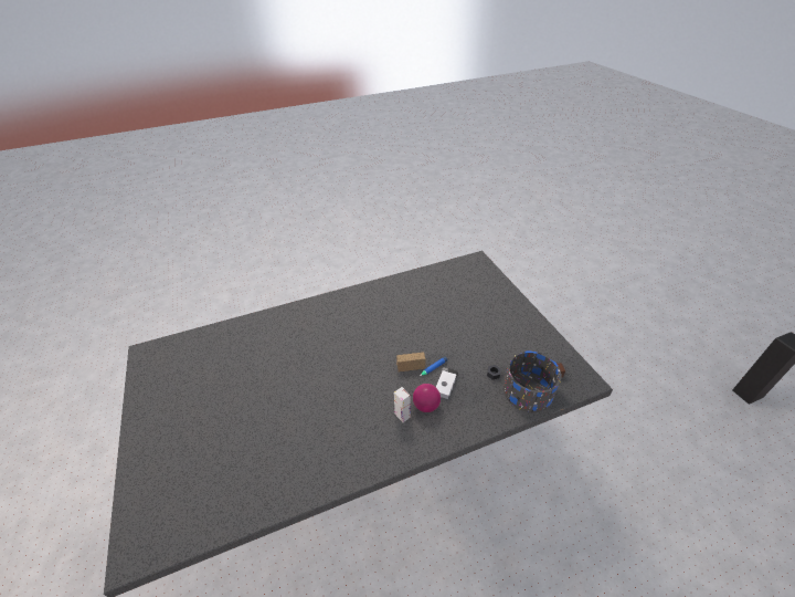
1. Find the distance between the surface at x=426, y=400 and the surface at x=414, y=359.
138 mm
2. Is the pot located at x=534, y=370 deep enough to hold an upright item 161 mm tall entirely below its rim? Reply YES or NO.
NO
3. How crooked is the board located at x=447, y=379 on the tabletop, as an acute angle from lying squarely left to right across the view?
68 deg
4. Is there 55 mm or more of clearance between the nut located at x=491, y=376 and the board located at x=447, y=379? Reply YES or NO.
YES
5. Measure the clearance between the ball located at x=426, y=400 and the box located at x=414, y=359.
79 mm
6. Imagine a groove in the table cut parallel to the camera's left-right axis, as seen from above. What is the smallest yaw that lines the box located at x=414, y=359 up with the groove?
7 deg
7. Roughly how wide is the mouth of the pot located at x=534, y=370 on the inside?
113 mm
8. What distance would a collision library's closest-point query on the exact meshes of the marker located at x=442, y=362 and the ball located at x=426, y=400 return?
57 mm
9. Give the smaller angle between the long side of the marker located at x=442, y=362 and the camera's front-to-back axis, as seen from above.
54 deg
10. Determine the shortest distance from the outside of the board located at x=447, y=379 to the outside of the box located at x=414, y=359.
48 mm
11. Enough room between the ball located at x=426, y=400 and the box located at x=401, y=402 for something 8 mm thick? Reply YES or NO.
YES
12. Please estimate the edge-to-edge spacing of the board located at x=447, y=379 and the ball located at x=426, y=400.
8 mm
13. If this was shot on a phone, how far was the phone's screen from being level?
48 deg
